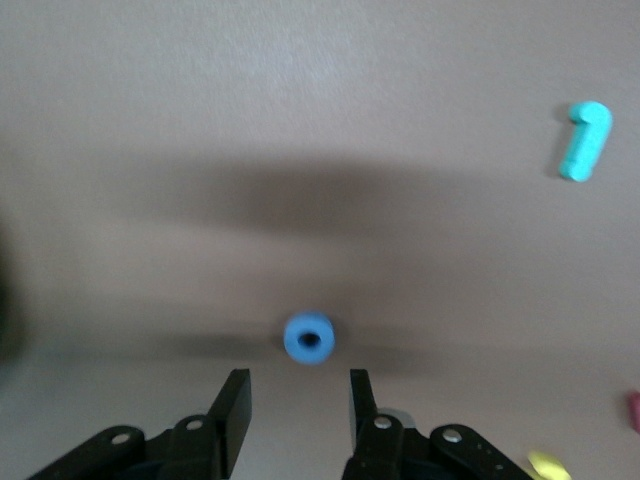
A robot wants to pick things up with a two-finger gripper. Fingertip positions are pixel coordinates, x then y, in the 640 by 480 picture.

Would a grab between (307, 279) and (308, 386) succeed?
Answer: Yes

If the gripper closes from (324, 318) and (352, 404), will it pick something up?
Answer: No

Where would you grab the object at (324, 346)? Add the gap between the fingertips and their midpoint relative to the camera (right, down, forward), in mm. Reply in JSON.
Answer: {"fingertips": [[261, 337], [353, 333]], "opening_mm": 46, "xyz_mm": [-8, 45, 193]}

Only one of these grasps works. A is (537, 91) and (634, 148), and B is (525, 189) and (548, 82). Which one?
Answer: A

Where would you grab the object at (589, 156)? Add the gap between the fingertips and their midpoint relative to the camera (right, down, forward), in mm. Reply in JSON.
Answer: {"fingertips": [[543, 142], [618, 142]], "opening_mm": 35, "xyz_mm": [115, -45, 171]}

